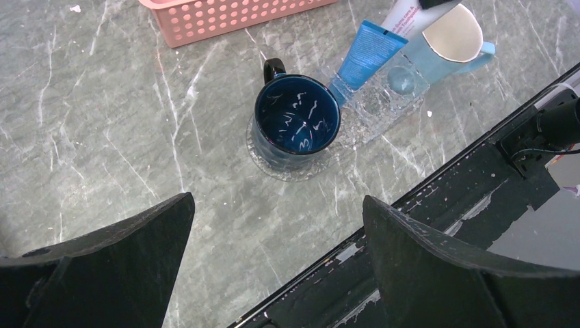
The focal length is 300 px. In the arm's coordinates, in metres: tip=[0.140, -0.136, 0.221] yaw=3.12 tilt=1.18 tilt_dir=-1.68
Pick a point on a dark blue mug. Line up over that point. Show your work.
Dark blue mug: pixel (297, 112)
Spot straight below the gripper: (245, 229)
Gap right in the image ≈ 0.053 m
Gap up in the image ≈ 0.143 m
Image right, in the arm's axes = (cos(yaw), sin(yaw)) = (cos(3.12), sin(3.12)) = (-1.000, 0.022)
Image up, in the arm's axes = (-sin(yaw), cos(yaw)) = (-0.022, -1.000)
Move = gap right × image right + gap up × image up = 0.053 × (-1.000, 0.022) + 0.143 × (-0.022, -1.000) = (-0.056, -0.142) m
New position = tip + move = (0.140, -0.136) + (-0.056, -0.142) = (0.084, -0.278) m
Length of the move = √((-0.056)² + (-0.142)²) = 0.153 m
Lined up before the move (within 0.02 m)? 0.153 ≥ 0.02, so no
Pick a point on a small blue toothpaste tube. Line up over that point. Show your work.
Small blue toothpaste tube: pixel (377, 44)
Spot straight below the gripper: (245, 229)
Gap right in the image ≈ 0.103 m
Gap up in the image ≈ 0.165 m
Image right, in the arm's axes = (cos(yaw), sin(yaw)) = (cos(3.12), sin(3.12)) = (-1.000, 0.022)
Image up, in the arm's axes = (-sin(yaw), cos(yaw)) = (-0.022, -1.000)
Move = gap right × image right + gap up × image up = 0.103 × (-1.000, 0.022) + 0.165 × (-0.022, -1.000) = (-0.107, -0.163) m
New position = tip + move = (0.140, -0.136) + (-0.107, -0.163) = (0.033, -0.299) m
Length of the move = √((-0.107)² + (-0.163)²) = 0.195 m
Lined up before the move (within 0.02 m)? 0.195 ≥ 0.02, so no
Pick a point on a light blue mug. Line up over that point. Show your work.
Light blue mug: pixel (453, 47)
Spot straight below the gripper: (245, 229)
Gap right in the image ≈ 0.240 m
Gap up in the image ≈ 0.225 m
Image right, in the arm's axes = (cos(yaw), sin(yaw)) = (cos(3.12), sin(3.12)) = (-1.000, 0.022)
Image up, in the arm's axes = (-sin(yaw), cos(yaw)) = (-0.022, -1.000)
Move = gap right × image right + gap up × image up = 0.240 × (-1.000, 0.022) + 0.225 × (-0.022, -1.000) = (-0.245, -0.220) m
New position = tip + move = (0.140, -0.136) + (-0.245, -0.220) = (-0.105, -0.356) m
Length of the move = √((-0.245)² + (-0.220)²) = 0.329 m
Lined up before the move (within 0.02 m)? 0.329 ≥ 0.02, so no
